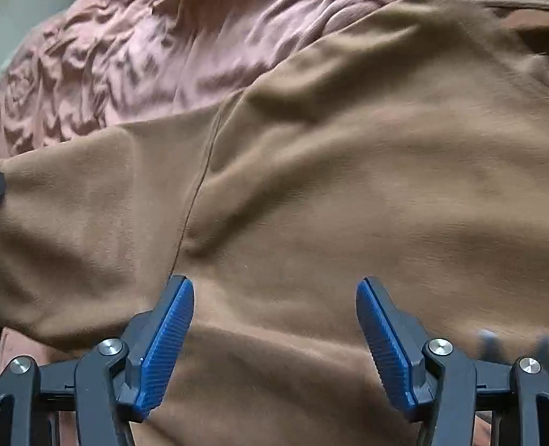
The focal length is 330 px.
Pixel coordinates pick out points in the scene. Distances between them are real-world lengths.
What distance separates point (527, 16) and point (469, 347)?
0.19m

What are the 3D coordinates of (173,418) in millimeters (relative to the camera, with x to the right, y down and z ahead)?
(-58, 115, 164)

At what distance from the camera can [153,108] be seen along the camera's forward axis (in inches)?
12.93

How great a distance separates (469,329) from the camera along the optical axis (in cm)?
11.3

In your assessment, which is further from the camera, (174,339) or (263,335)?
(263,335)

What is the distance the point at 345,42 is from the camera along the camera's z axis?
19.7 cm

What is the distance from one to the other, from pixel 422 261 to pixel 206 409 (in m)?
0.14

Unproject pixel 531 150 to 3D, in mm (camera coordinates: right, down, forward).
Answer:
(121, -31, 121)

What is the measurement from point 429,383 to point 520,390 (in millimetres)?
25

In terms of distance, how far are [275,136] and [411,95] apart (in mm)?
93

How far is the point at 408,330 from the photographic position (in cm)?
8.4

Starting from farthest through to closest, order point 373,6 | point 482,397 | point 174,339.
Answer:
point 373,6
point 174,339
point 482,397

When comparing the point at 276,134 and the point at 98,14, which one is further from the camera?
the point at 98,14

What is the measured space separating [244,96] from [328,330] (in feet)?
0.57

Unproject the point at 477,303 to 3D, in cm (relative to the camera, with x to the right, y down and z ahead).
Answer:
(8.2, 3.4, 11.5)

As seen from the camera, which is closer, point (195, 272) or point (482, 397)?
point (482, 397)

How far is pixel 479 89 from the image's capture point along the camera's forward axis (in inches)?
5.61

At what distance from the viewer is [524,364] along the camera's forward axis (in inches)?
2.50

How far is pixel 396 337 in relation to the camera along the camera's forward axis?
0.08 m

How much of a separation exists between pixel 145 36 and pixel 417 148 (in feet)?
1.42

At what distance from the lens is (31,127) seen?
0.46 m

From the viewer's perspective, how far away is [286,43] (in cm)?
24.0

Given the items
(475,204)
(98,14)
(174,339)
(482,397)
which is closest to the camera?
(482,397)
